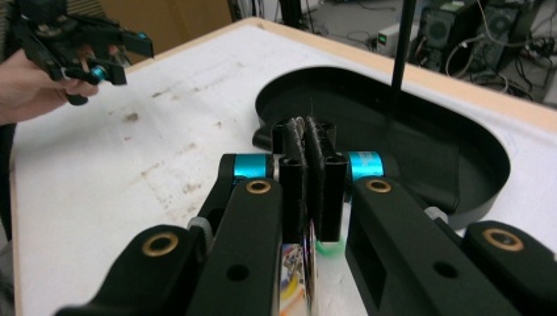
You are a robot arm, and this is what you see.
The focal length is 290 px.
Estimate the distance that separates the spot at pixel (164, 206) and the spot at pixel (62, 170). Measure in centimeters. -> Approximately 18.4 cm
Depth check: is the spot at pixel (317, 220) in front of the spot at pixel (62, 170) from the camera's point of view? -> Yep
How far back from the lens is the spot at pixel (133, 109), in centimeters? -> Approximately 46.7 cm
